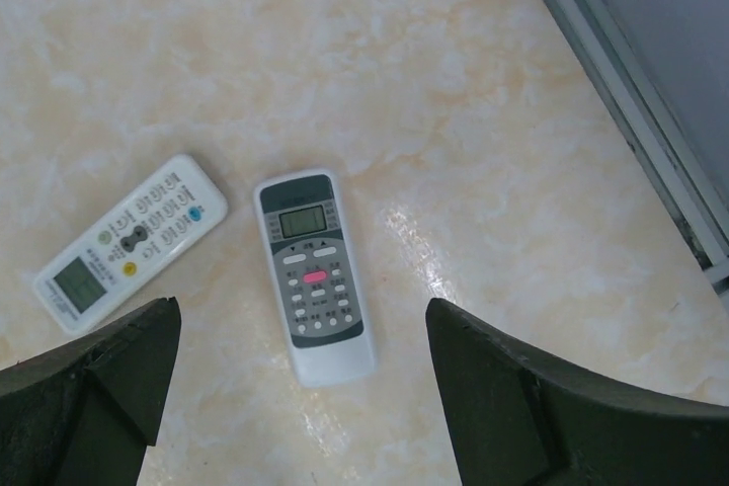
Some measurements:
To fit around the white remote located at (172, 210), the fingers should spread 4.9 cm.
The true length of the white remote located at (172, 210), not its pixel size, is 12.9 cm.
